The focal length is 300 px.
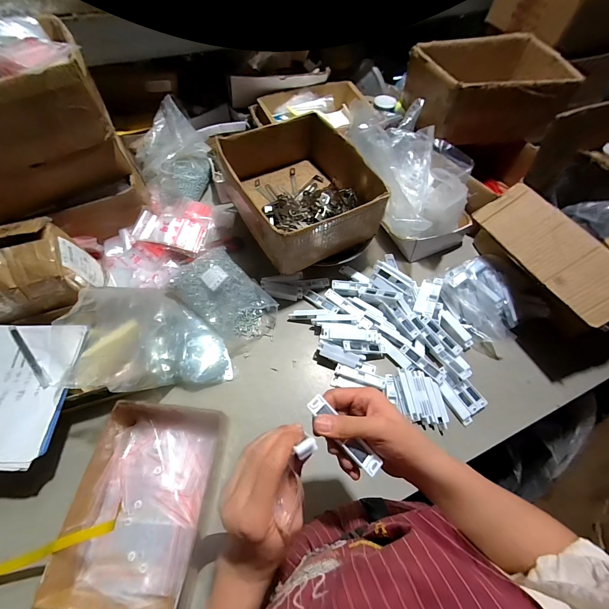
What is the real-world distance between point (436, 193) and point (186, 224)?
574 millimetres

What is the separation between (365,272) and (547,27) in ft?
2.37

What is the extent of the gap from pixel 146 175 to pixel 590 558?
3.236 ft

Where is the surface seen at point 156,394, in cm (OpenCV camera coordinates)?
(-26.9, 16.5, 53.8)

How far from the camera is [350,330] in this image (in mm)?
586

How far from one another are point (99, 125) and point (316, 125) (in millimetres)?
433

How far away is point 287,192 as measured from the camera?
2.309ft

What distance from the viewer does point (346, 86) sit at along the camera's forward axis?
0.86 m

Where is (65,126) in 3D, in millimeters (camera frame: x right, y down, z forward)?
(-410, -306, 506)

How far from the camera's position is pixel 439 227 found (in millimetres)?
687

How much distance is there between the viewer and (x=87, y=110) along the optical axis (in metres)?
0.50

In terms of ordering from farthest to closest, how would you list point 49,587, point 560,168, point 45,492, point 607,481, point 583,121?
1. point 607,481
2. point 560,168
3. point 583,121
4. point 45,492
5. point 49,587

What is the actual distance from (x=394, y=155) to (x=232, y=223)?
0.42 metres

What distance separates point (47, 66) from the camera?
1.442ft

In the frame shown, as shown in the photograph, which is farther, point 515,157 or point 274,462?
point 515,157

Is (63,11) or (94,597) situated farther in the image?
(63,11)

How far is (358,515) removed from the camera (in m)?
0.38

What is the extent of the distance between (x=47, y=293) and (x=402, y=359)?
0.65m

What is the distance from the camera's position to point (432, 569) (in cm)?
21.2

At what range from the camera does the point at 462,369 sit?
0.56m

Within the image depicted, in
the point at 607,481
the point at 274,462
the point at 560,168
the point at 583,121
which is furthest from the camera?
the point at 607,481

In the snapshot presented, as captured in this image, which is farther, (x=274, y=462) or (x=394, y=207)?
(x=394, y=207)

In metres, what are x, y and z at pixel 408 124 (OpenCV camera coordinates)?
(0.248, -0.431, 0.705)
